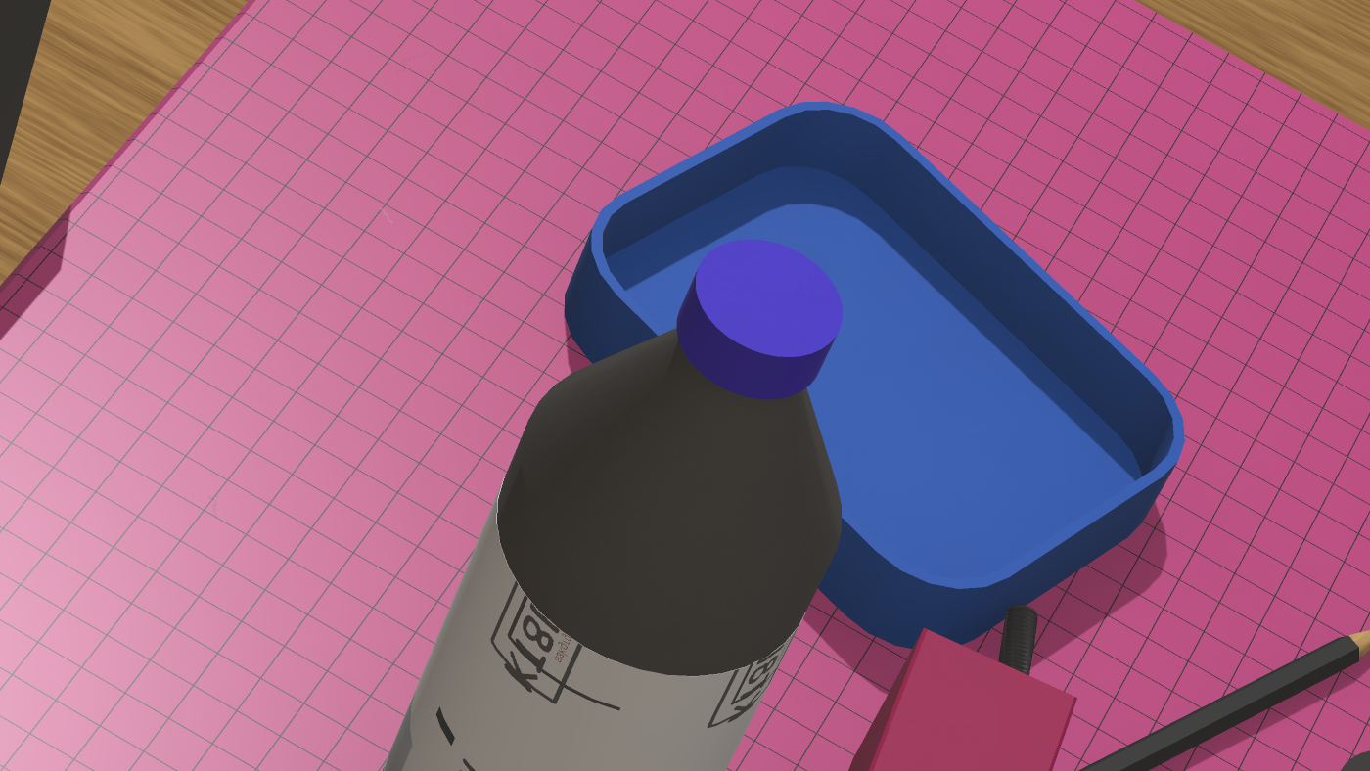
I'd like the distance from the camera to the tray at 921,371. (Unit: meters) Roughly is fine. around 1.2 m
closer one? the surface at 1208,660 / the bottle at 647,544 the bottle at 647,544
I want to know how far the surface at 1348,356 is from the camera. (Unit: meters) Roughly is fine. around 1.3 m
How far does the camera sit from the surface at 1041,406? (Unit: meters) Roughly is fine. around 1.2 m
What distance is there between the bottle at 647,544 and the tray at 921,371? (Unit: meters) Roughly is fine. around 0.3 m
